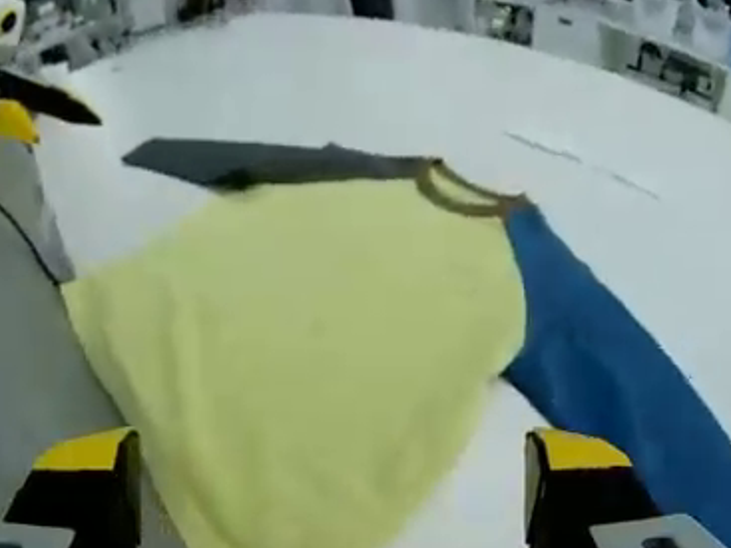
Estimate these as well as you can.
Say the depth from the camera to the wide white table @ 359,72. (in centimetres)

Close to 81.6 centimetres.

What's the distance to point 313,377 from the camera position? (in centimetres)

It's about 29.3 centimetres away.

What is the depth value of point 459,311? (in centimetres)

Point 459,311 sits about 33.1 centimetres away.

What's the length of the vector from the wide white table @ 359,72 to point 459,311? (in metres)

Around 0.667 metres.

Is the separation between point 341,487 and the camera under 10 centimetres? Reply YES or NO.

NO.

